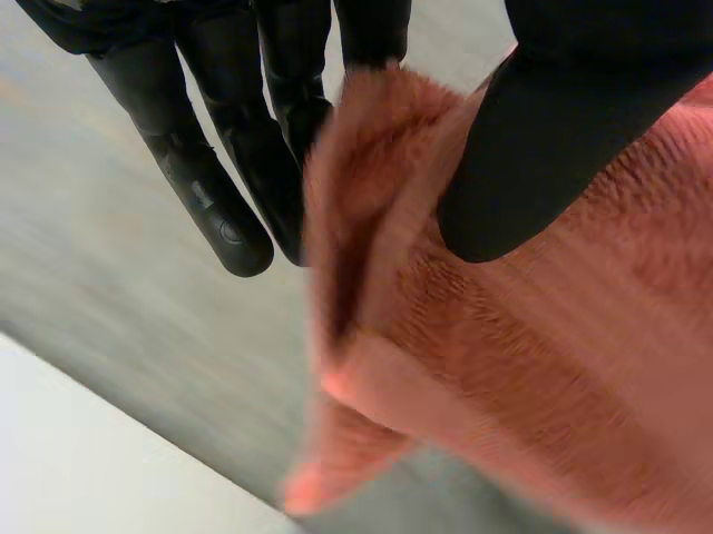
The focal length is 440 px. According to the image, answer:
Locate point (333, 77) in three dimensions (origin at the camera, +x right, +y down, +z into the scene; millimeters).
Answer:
(-28, -229, 515)

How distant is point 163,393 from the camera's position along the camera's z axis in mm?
543

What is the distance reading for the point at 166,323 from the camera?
1.746 feet

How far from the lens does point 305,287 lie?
1.801ft

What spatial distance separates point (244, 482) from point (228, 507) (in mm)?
48

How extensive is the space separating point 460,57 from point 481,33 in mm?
39

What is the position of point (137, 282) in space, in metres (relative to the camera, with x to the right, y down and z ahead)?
(-0.263, 0.014, 0.520)

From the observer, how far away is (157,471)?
19.92 inches

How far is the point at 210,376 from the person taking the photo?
1.800 feet

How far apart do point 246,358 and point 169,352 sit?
93mm

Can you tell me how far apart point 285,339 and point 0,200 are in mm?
359

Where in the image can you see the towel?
(534,378)

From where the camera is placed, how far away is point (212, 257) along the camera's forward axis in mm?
527

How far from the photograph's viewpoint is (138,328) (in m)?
0.53

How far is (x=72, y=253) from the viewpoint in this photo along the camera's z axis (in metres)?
0.51
